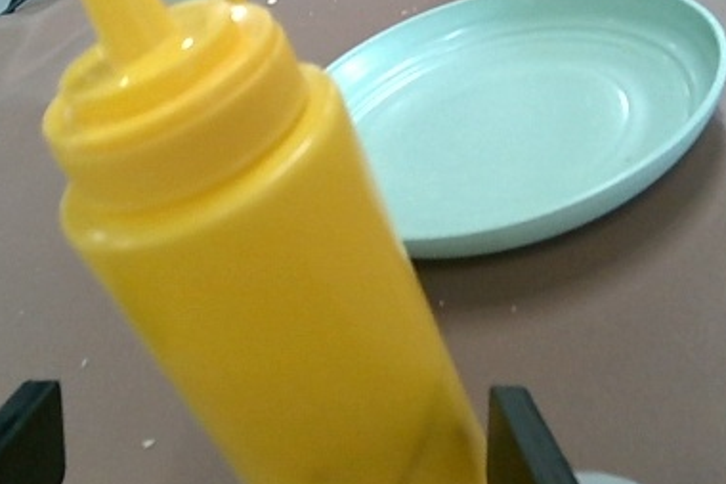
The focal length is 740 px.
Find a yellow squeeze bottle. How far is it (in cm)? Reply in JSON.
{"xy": [222, 207], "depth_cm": 9.5}
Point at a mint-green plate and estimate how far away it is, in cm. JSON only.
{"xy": [514, 111], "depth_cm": 33.5}
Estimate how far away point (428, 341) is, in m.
0.13
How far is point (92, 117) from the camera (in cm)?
9.1
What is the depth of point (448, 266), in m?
0.27
